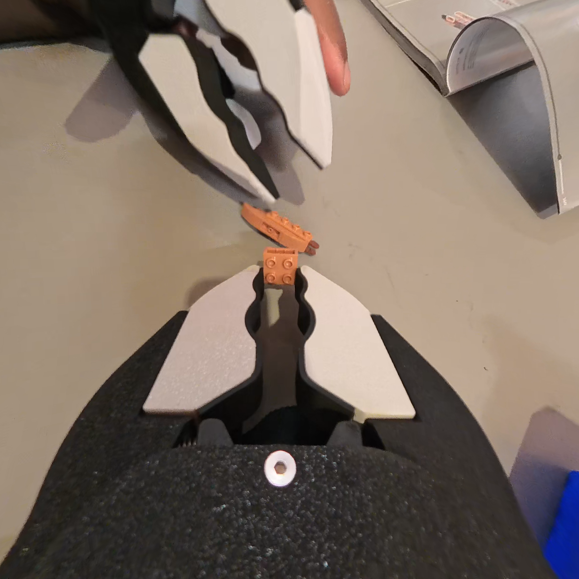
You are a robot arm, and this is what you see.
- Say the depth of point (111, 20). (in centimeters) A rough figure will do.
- about 12 cm
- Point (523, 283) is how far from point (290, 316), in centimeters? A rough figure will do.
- about 16 cm
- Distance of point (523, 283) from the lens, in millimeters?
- about 177 mm
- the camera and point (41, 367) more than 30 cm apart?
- nope
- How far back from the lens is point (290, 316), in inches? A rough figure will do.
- about 6 in
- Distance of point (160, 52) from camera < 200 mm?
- yep
